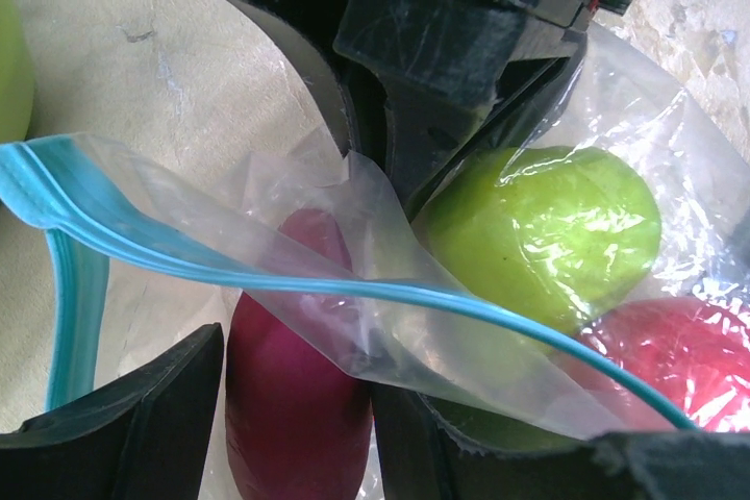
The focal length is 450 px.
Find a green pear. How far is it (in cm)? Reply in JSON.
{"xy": [545, 216], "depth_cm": 13.7}
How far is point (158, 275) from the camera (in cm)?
17.9
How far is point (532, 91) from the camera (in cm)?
13.4
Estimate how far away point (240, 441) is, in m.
0.130
